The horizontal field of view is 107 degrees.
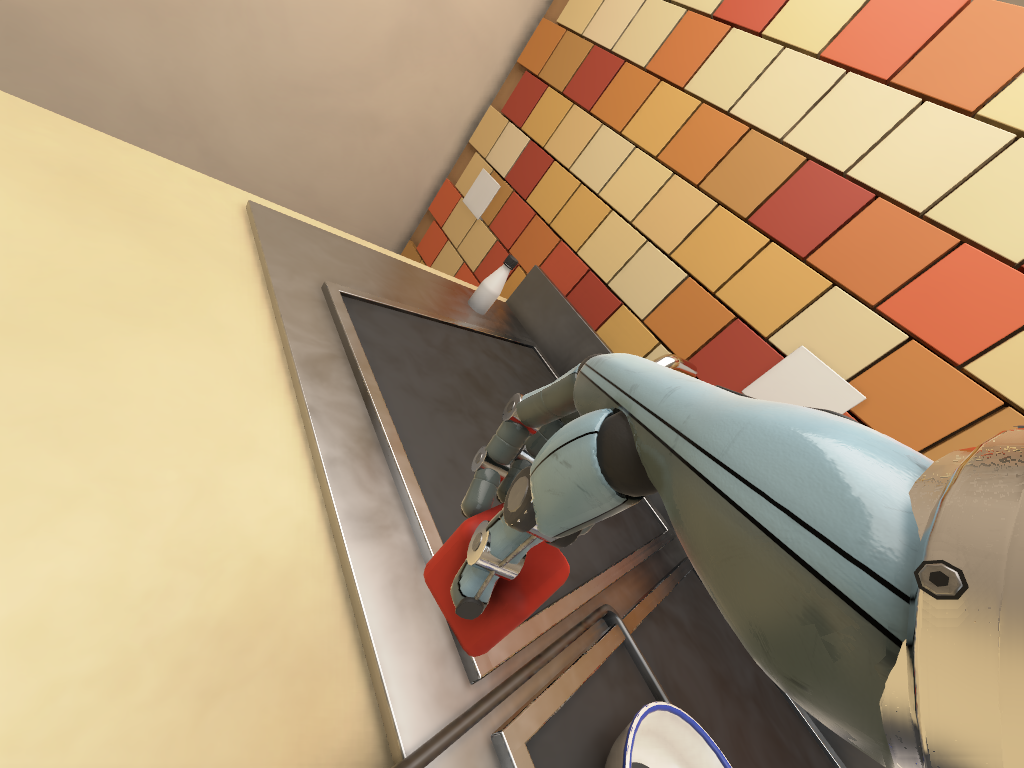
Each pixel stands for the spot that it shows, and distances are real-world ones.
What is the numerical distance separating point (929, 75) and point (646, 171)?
0.43m

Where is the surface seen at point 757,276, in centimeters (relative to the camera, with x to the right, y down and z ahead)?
(45.1, -19.8, 69.7)

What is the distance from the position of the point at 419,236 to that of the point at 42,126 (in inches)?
42.14

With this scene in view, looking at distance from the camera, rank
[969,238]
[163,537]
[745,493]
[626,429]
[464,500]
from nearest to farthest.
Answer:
[745,493] → [626,429] → [464,500] → [163,537] → [969,238]

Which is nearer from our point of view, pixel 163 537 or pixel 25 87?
pixel 163 537

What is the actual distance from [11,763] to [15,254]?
1.101 feet

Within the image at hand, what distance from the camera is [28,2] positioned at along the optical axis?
0.72 metres

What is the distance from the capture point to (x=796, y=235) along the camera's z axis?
66.5 cm

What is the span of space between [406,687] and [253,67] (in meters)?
1.31

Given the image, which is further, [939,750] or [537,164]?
[537,164]

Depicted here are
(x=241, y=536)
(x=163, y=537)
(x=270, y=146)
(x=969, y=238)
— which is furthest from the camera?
(x=270, y=146)

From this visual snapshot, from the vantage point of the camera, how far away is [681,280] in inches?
30.84

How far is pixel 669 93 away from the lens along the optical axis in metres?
0.84

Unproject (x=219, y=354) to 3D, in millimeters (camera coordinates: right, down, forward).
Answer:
(-262, -26, 340)

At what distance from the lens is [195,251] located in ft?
1.34

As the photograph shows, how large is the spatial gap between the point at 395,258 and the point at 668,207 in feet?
1.91

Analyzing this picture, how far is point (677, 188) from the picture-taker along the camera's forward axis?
806mm

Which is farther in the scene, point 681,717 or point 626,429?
point 681,717

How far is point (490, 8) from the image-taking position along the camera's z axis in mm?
1062

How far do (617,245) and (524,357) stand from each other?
1.218 ft

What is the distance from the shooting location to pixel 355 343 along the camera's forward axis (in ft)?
1.43

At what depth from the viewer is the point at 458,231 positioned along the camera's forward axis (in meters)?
1.25

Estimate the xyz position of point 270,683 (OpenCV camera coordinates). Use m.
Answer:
(-0.136, 0.169, 0.214)
